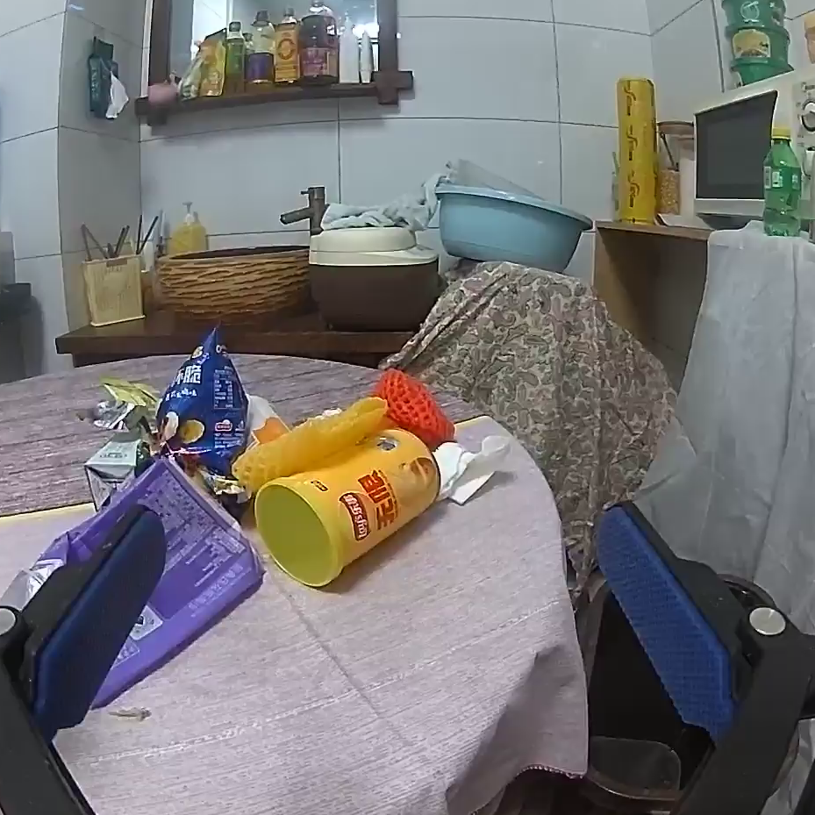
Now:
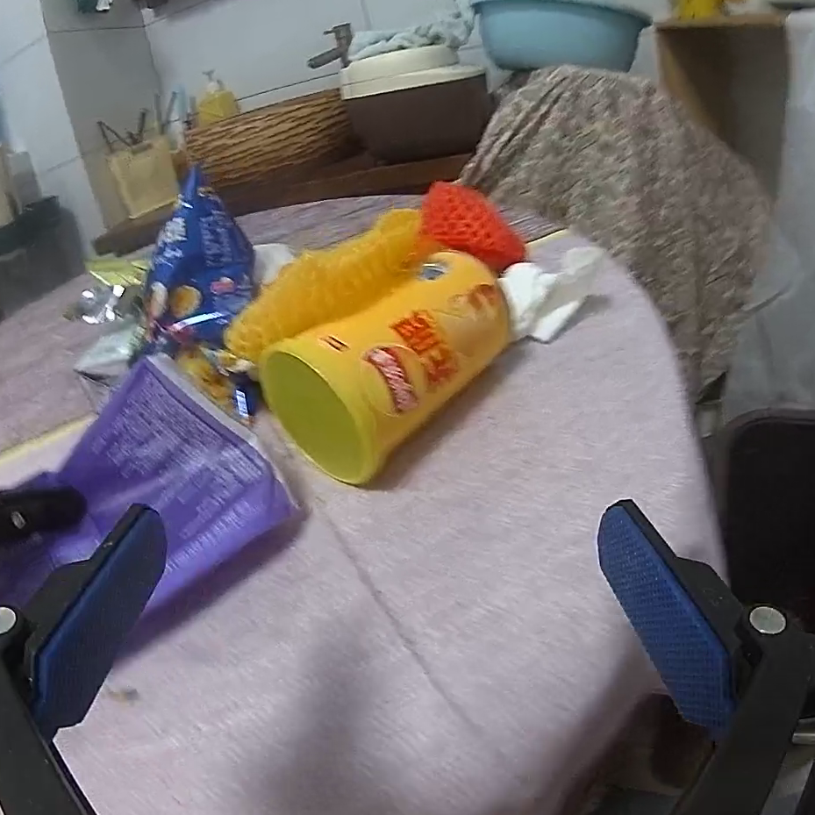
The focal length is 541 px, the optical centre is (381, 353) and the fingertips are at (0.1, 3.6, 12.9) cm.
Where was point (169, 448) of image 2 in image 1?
[175, 526]
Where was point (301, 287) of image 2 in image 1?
[299, 443]
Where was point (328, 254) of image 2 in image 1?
[322, 423]
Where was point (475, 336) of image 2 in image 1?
[413, 494]
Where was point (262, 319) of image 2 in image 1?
[267, 461]
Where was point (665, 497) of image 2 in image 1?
[540, 613]
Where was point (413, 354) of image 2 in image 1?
[371, 501]
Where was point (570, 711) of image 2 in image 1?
[471, 735]
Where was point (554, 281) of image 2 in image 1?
[473, 459]
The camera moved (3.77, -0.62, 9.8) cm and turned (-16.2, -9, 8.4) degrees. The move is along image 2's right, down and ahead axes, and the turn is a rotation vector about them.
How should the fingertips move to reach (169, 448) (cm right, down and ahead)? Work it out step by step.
Match in image 1: (175, 526)
Lens distortion: noticeable, but triangulation still works here
Without the rotation = (175, 526) rotated by (16.2, 9, -8.4) degrees = (290, 383)
Disparity in x = 290 − 169 = 121 px
Pixels from centre = 290 − 381 = -91 px
Depth = (focal length × move right − pixels from centre × move ahead) / disparity = (541 × 3.77 − (-91) × 9.8) / 121 = (2039.57 − (-891.8)) / 121 = 2931.37 / 121 = 24.2 cm
Right of the camera ≈ -10.2 cm
Down from the camera ≈ 4.6 cm
From the fingertips = (right, down, depth) − fingertips = (-10.2, 4.6, 24.2) − (0.1, 3.6, 12.9) = (-10.3, 1.0, 11.3) cm
If I closed now, would that point be between the fingertips? no
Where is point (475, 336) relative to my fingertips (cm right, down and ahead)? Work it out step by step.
Match in image 1: (413, 494)
Lens distortion: small
Without the rotation = (413, 494) rotated by (16.2, 9, -8.4) degrees = (507, 327)
Disparity in x = 507 − 475 = 32 px
Pixels from centre = 507 − 381 = 126 px
Depth = (focal length × move right − pixels from centre × move ahead) / disparity = (541 × 3.77 − 126 × 9.8) / 32 = (2039.57 − 1234.8) / 32 = 804.77 / 32 = 25.1 cm
Right of the camera = (x − centre x) × depth / focal length = (475 − 381) × 25.1 / 541 = 4.4 cm
Down from the camera = (y − centre y) × depth / focal length = (336 − 353) × 25.1 / 541 = -0.8 cm
From the fingertips = (right, down, depth) − fingertips = (4.4, -0.8, 25.1) − (0.1, 3.6, 12.9) = (4.3, -4.4, 12.2) cm
If I closed now, would that point be between the fingertips? no
